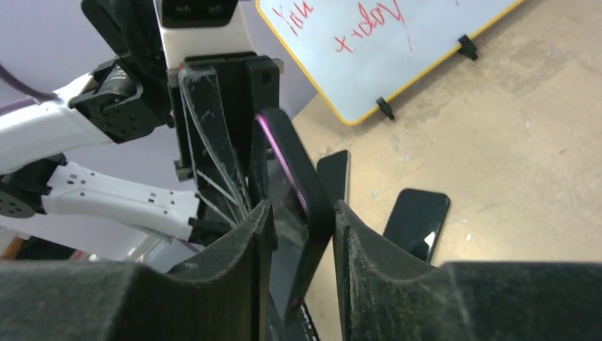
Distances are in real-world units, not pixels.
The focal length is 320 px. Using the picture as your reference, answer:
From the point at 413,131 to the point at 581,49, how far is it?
21.8 cm

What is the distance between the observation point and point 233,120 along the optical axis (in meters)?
0.223

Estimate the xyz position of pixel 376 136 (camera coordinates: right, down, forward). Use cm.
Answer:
(12.8, -5.7, 54.0)

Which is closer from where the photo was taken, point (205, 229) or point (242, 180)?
point (242, 180)

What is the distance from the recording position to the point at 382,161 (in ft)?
1.656

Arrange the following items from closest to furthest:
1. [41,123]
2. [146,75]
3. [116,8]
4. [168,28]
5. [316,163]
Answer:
[168,28] < [116,8] < [146,75] < [41,123] < [316,163]

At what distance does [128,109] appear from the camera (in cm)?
30.4

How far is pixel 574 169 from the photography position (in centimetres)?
32.4

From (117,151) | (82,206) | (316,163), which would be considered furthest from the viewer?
(117,151)

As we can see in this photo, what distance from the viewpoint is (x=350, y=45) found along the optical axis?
0.523 m

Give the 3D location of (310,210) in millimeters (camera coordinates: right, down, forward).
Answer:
(4, 16, 129)

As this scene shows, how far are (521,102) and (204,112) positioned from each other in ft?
1.302

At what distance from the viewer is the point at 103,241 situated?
0.961 m

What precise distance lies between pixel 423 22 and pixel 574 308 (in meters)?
0.542

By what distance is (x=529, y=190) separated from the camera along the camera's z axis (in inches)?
13.48

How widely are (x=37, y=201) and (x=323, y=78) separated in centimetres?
44.9

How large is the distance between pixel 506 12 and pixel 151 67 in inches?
20.20

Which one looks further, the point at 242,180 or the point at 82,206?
the point at 82,206

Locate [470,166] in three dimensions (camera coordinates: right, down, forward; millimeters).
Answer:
(216, -6, 402)

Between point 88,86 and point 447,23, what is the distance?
0.482 m

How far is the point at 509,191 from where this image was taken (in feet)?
1.165

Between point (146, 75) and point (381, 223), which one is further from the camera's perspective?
point (381, 223)

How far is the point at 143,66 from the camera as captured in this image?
27.4 cm
